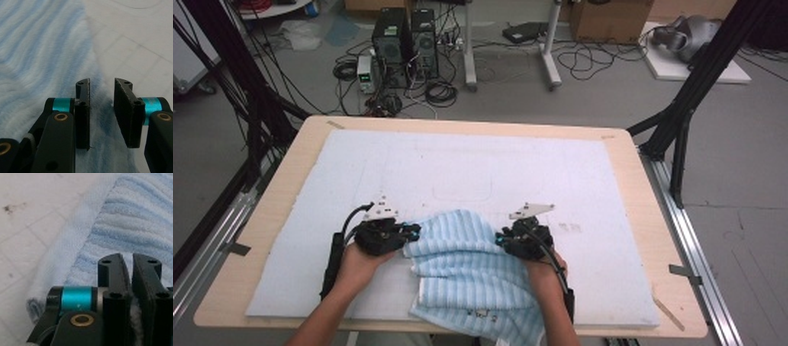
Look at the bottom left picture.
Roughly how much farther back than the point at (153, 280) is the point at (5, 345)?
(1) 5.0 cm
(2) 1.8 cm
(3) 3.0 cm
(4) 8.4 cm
3

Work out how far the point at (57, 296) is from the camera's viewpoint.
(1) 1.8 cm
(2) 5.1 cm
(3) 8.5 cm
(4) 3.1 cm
3

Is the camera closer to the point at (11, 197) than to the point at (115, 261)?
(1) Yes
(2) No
2

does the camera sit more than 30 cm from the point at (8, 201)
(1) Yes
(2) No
2

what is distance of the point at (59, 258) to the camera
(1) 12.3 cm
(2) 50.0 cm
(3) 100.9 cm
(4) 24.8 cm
1

